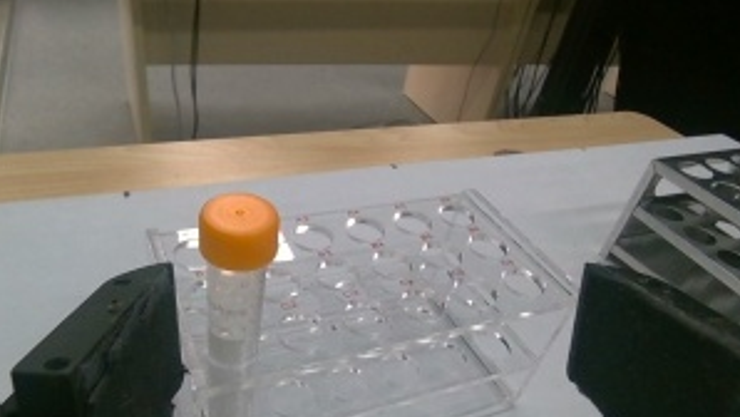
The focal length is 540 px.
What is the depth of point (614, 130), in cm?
58.1
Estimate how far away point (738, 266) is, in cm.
30.0
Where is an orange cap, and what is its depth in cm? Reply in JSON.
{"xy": [237, 214], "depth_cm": 13.8}
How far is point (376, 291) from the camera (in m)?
0.20
